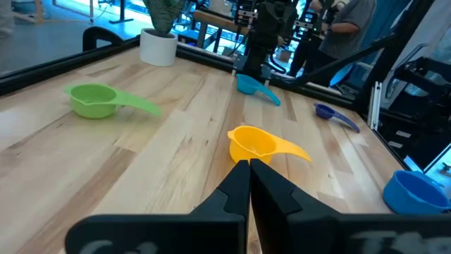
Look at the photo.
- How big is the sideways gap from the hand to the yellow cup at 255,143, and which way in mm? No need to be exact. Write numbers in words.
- Right thirty-three millimetres.
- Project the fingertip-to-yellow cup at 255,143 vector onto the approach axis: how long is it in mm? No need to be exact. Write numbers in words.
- Two hundred thirty-six millimetres.
